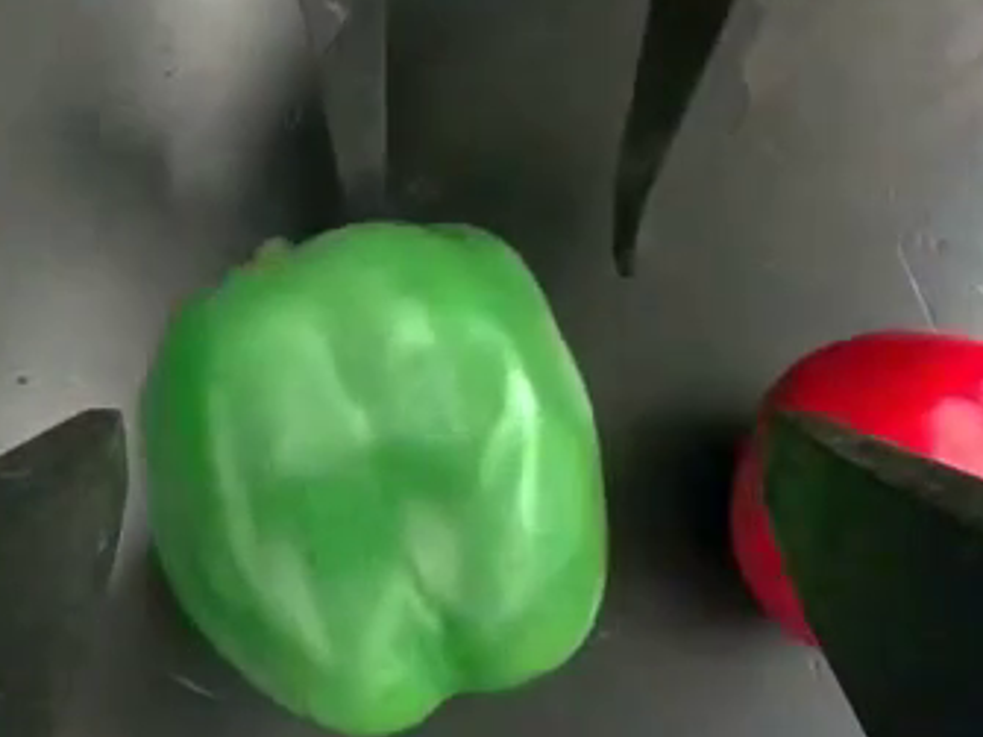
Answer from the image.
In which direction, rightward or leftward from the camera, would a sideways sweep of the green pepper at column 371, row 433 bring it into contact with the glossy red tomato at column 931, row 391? rightward
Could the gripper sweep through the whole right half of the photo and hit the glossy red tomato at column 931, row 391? yes
